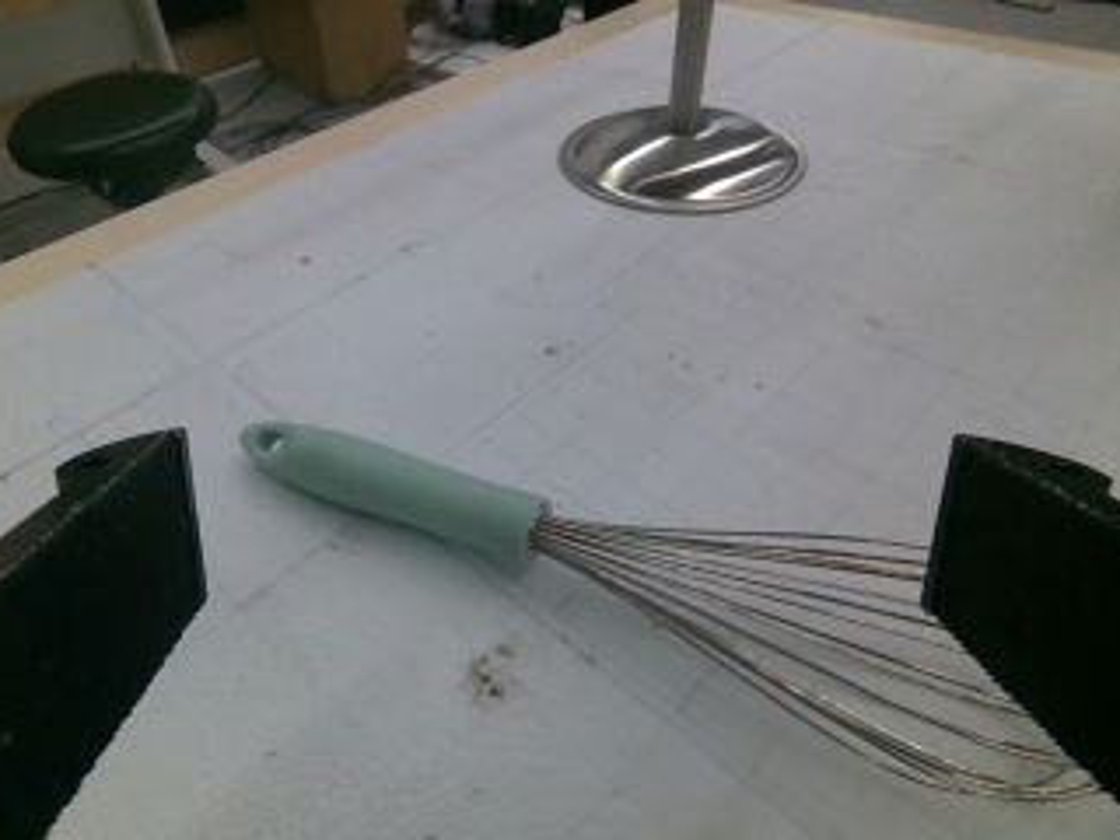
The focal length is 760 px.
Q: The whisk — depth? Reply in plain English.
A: The distance between the lens and the whisk is 24.0 centimeters.
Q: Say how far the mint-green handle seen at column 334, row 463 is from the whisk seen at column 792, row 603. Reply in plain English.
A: The mint-green handle seen at column 334, row 463 and the whisk seen at column 792, row 603 sit about 16.0 centimeters from each other.
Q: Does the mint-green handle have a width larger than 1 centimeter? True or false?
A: true
